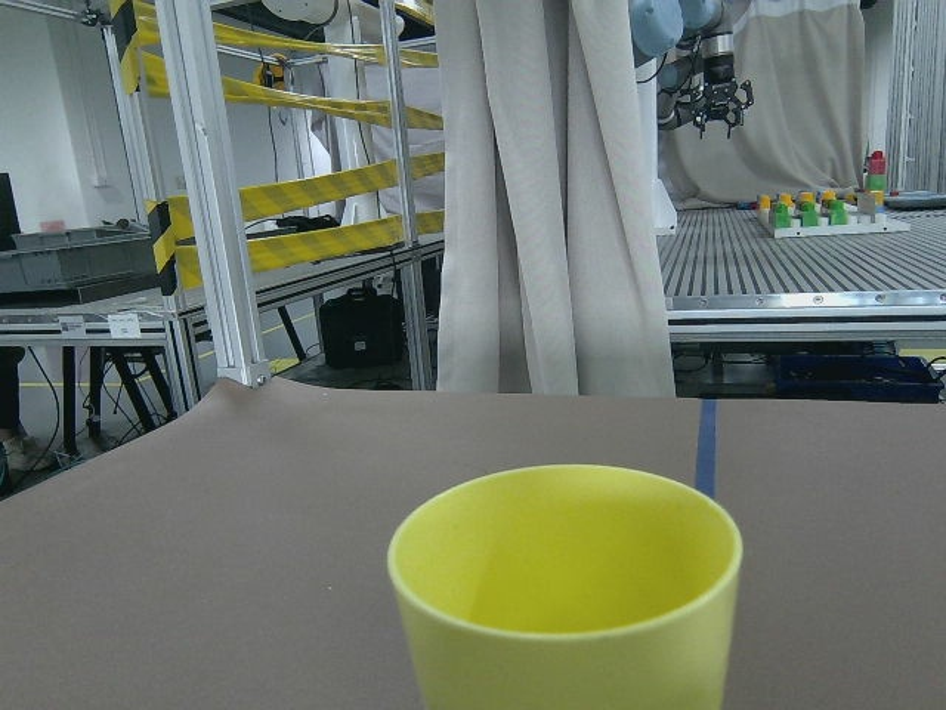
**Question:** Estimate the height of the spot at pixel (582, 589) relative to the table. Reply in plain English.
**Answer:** Its height is 5.1 centimeters.

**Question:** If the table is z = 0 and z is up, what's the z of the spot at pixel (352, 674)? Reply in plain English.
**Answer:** Its height is 0.0 centimeters.

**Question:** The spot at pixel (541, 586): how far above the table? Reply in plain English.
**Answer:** It's 5.2 centimeters up.

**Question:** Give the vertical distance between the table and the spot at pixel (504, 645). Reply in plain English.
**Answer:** Its height is 8.2 centimeters.

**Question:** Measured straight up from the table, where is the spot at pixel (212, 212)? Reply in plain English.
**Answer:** It's 16.5 centimeters up.

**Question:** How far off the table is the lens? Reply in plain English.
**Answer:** It's 16.0 centimeters up.

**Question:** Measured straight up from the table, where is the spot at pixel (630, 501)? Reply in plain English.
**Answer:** Its height is 7.9 centimeters.

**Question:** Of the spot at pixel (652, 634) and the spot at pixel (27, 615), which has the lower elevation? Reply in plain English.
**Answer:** The spot at pixel (27, 615) is lower.

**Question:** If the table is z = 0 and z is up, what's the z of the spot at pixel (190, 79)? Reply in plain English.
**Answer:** It's 26.7 centimeters up.

